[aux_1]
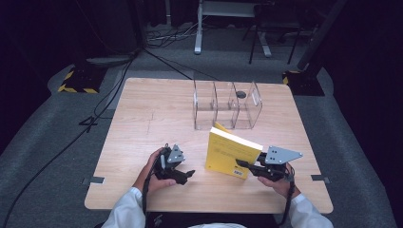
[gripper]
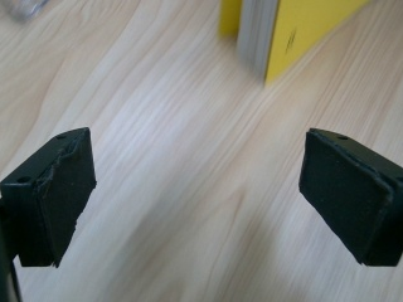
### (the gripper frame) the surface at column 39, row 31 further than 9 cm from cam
yes

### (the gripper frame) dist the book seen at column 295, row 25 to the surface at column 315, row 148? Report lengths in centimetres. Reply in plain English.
The distance from the book seen at column 295, row 25 to the surface at column 315, row 148 is 9.3 cm.

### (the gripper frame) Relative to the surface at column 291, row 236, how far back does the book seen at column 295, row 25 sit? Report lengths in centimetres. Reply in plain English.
The distance from the camera to the book seen at column 295, row 25 minus the distance to the surface at column 291, row 236 comes out to 2.7 cm.

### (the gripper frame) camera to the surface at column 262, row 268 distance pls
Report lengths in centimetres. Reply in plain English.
The distance from the camera to the surface at column 262, row 268 is 11.6 cm.

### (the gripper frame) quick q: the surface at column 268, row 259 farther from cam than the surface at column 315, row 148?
yes

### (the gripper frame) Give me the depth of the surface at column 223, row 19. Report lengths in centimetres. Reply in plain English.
The camera is separated from the surface at column 223, row 19 by 17.3 cm.

